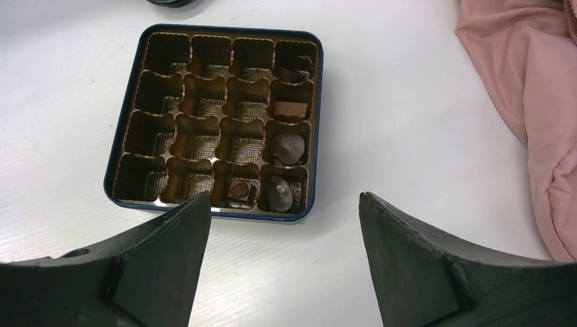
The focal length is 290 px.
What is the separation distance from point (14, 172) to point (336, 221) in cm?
34.9

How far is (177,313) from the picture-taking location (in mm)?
103

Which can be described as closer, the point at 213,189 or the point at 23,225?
the point at 213,189

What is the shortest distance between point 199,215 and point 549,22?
41.6cm

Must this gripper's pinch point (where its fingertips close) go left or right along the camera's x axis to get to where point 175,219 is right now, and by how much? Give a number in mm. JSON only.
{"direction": "left", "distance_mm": 38}

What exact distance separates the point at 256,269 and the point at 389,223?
0.21m

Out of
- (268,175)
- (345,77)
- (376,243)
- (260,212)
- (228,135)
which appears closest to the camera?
(376,243)

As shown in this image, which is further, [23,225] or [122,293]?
[23,225]

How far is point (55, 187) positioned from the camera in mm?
311

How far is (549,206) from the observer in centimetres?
25.8

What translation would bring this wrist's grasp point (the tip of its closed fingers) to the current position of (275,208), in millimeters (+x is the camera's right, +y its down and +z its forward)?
(-9, 24, 129)

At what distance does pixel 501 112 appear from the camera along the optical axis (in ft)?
1.05

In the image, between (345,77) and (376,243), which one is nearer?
(376,243)

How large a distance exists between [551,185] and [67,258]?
0.34 metres

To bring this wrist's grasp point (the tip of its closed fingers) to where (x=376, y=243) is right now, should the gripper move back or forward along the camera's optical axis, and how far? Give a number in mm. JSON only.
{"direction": "back", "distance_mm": 31}

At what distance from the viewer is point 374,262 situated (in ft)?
0.40

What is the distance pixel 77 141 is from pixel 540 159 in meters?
0.47

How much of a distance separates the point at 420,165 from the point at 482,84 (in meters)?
0.13

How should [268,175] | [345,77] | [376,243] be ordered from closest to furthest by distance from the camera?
[376,243]
[268,175]
[345,77]

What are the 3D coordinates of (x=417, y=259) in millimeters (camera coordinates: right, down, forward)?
(37, 27, 82)

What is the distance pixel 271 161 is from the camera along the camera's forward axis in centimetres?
29.4

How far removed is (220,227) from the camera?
0.30 meters

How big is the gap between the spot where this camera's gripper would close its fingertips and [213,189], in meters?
0.13

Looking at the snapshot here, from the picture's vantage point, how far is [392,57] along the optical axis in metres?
0.34

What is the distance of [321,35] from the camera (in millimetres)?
354

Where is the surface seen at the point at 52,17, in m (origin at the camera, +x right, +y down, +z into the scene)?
(-0.296, -0.185, 0.368)

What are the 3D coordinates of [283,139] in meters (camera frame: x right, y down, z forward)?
(-0.004, -0.024, 0.293)
